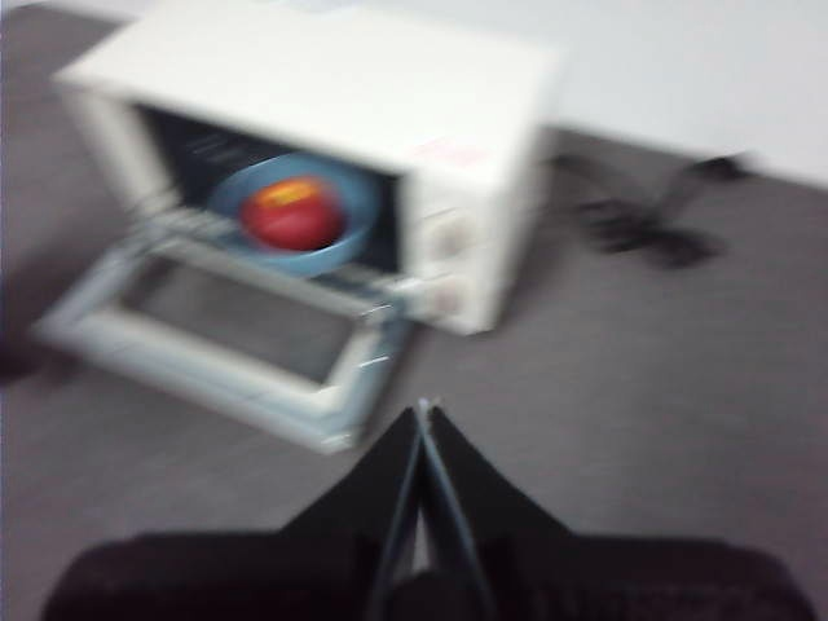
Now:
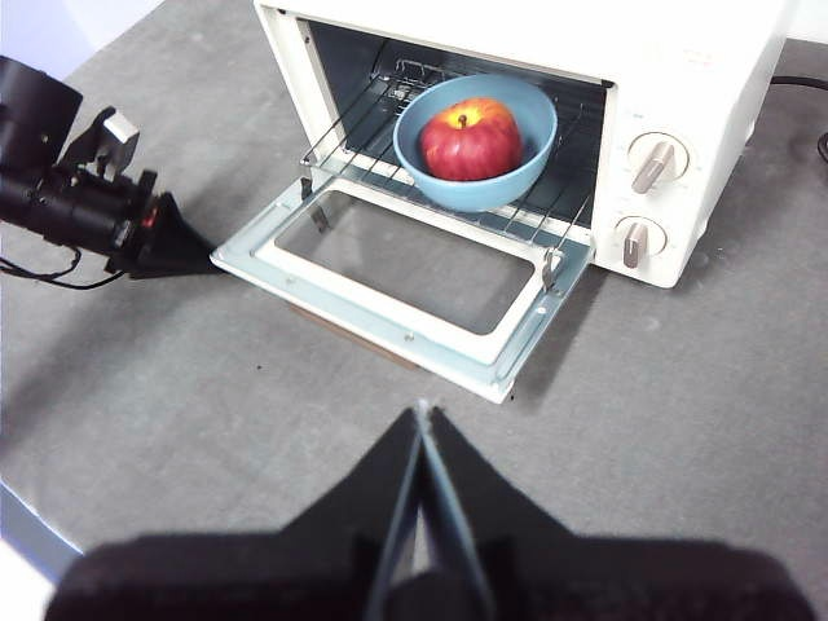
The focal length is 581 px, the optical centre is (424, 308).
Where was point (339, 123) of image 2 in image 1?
[163, 191]
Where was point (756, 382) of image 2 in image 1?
[553, 407]
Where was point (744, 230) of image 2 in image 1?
[536, 280]
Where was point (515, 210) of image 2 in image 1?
[340, 272]
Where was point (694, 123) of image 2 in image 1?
[481, 202]
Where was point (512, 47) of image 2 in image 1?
[328, 134]
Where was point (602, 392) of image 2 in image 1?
hidden
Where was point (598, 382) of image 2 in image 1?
hidden
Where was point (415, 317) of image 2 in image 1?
[254, 379]
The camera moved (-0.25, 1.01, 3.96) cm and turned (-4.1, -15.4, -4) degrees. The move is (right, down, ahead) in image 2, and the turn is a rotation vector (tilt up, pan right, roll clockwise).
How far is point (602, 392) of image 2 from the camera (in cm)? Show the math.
Same point in image 1: hidden, so can't triangulate
Depth ~ 45.1 cm
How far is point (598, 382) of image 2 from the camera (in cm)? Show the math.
Same point in image 1: hidden, so can't triangulate
Depth ~ 45.7 cm
